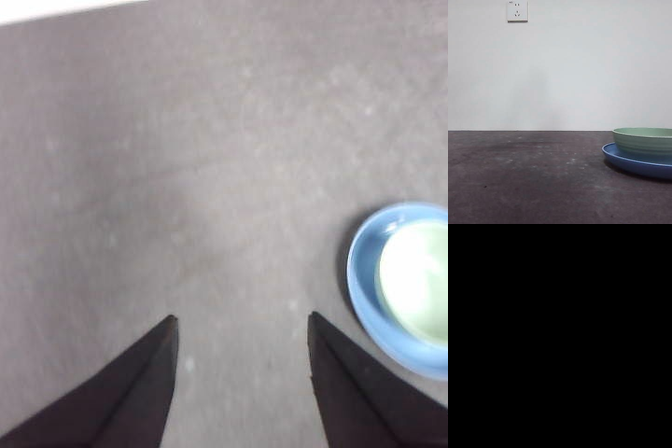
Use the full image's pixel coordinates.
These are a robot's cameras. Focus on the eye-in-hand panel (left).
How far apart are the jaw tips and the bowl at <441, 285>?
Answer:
About 44.7 centimetres straight-line.
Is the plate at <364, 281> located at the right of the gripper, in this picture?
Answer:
Yep
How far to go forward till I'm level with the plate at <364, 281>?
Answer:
Approx. 33.1 centimetres.
